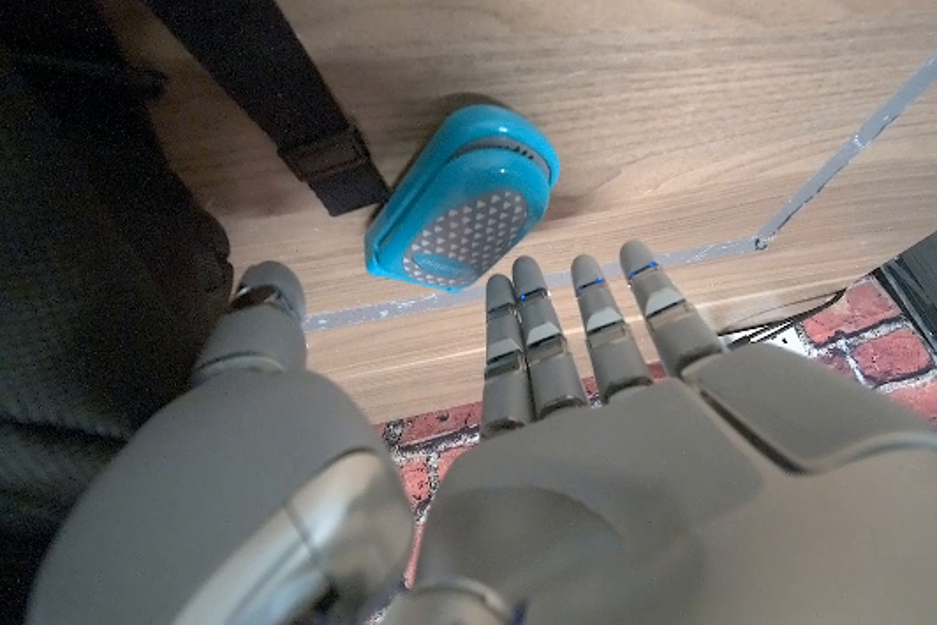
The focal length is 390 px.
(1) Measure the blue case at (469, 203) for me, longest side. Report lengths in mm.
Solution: It comes to about 78 millimetres.
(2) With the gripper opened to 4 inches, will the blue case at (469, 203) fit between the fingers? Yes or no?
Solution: Yes
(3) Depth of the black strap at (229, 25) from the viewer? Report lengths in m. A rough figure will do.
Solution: Its depth is about 0.11 metres.
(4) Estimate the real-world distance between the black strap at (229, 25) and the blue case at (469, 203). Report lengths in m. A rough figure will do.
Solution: Looks like 0.08 metres.
